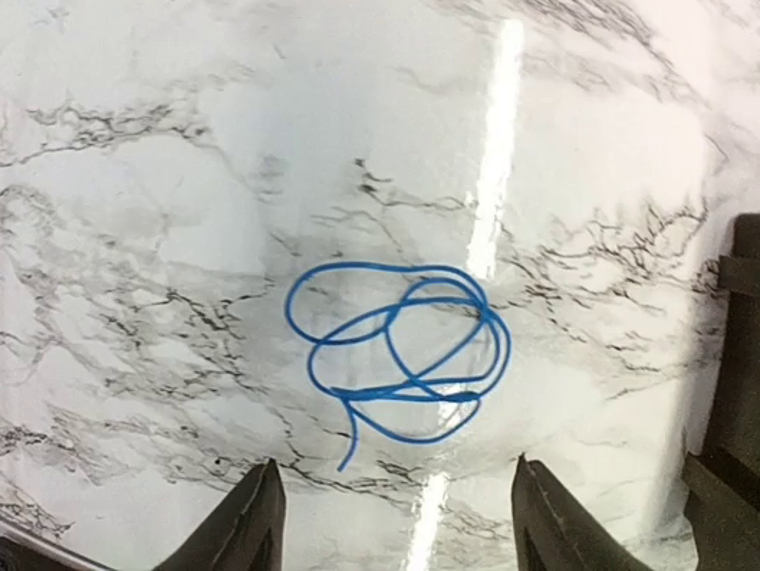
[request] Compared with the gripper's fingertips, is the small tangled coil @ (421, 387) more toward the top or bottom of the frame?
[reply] top
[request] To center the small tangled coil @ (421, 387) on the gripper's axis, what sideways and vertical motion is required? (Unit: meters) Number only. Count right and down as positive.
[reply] 0.009, 0.042
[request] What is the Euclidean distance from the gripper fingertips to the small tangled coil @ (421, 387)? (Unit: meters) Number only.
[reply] 0.089
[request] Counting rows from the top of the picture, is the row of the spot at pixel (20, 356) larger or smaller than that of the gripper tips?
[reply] smaller
